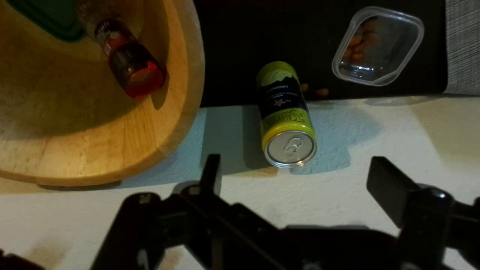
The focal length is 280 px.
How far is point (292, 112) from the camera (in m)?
0.279
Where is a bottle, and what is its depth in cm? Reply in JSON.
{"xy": [125, 56], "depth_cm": 25.1}
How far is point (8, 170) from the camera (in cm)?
27.9
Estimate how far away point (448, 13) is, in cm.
33.2
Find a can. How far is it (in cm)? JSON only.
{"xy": [283, 101], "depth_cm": 29.6}
